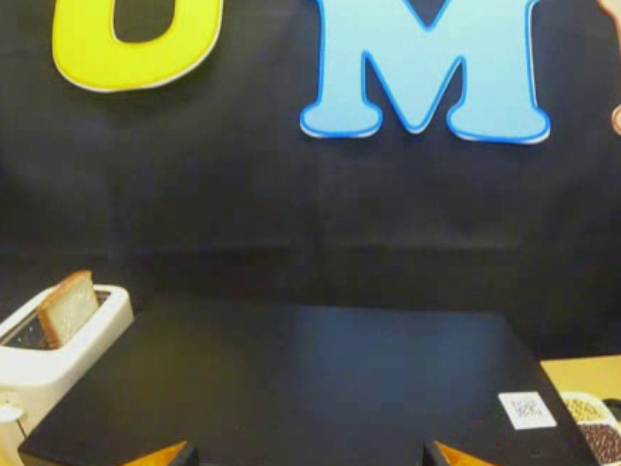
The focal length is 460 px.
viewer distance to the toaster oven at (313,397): 249 mm
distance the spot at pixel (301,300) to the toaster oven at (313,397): 390 mm
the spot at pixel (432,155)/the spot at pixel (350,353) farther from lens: The spot at pixel (432,155)
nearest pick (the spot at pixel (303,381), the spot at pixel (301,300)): The spot at pixel (303,381)
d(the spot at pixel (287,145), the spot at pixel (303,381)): 403 mm
